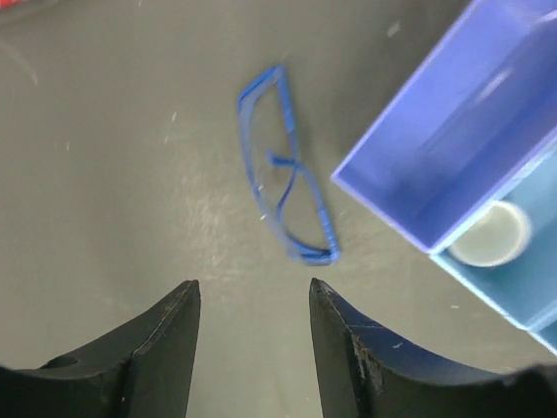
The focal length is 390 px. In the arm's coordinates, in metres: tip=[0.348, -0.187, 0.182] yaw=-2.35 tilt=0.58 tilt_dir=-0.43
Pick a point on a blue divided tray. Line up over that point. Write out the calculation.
Blue divided tray: pixel (467, 137)
Going straight down, the gripper lands at: (303, 195)
Offset right in the picture ≈ 0.111 m
Offset up in the picture ≈ 0.045 m
Picture right, in the arm's axes = (cos(yaw), sin(yaw)) = (cos(-2.35), sin(-2.35)) = (-0.703, -0.711)
Picture up, in the arm's axes = (-sin(yaw), cos(yaw)) = (0.711, -0.703)
Move = offset right * picture right + offset up * picture up = 0.111 * (-0.703, -0.711) + 0.045 * (0.711, -0.703) = (-0.046, -0.111) m
New position = tip + move = (0.348, -0.187) + (-0.046, -0.111) = (0.302, -0.298) m
Distance to move = sqrt((-0.046)^2 + (-0.111)^2) = 0.120 m
Lined up before the move (within 0.02 m)? 0.120 >= 0.02, so no
